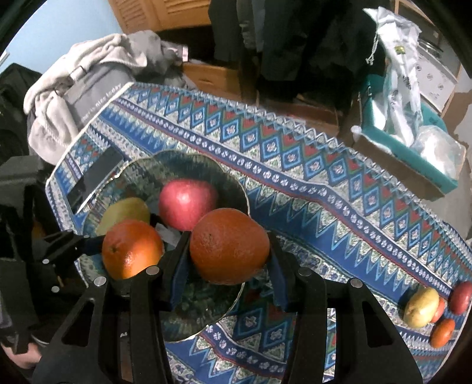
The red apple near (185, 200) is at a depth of 18.6 cm.
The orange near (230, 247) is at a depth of 9.0 cm.
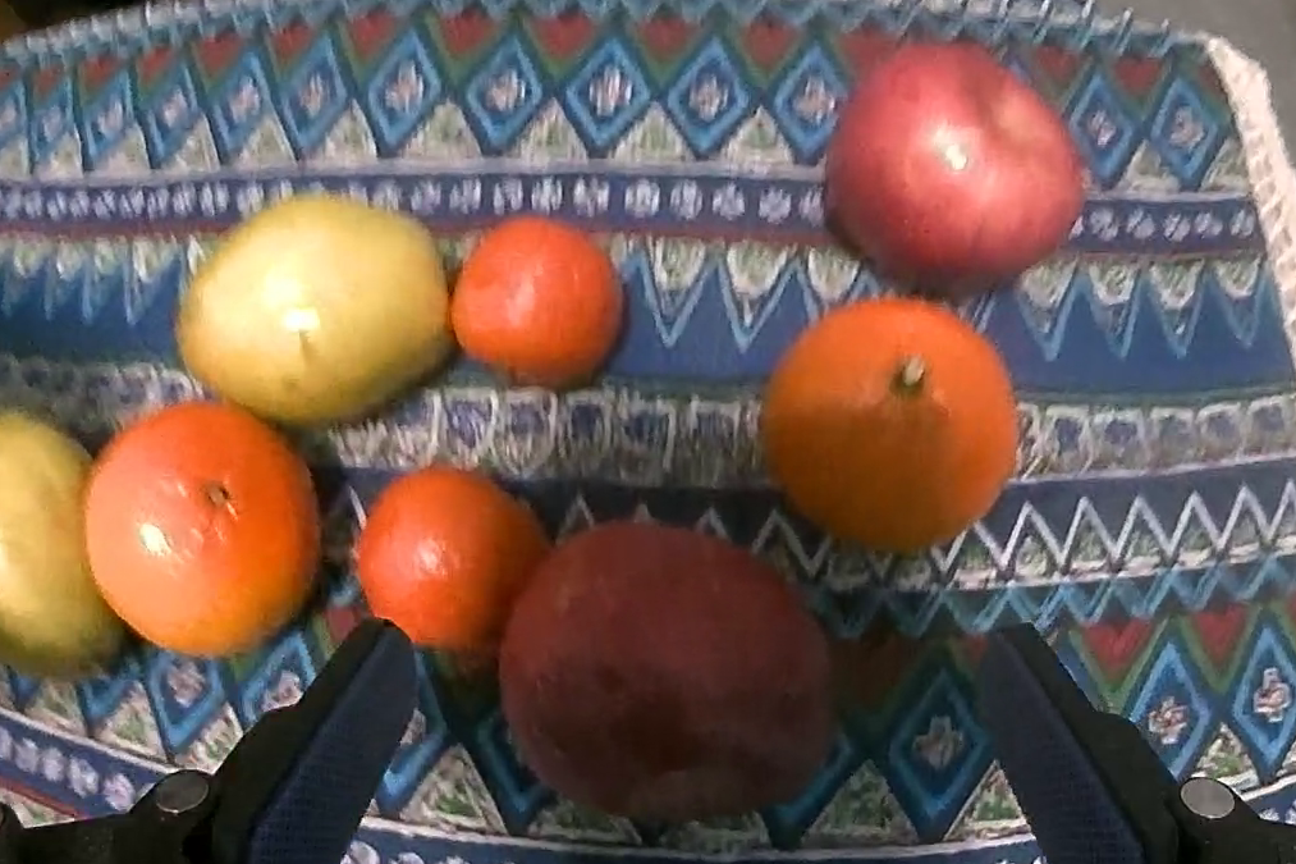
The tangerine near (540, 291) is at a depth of 19.6 cm.
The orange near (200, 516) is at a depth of 16.0 cm.
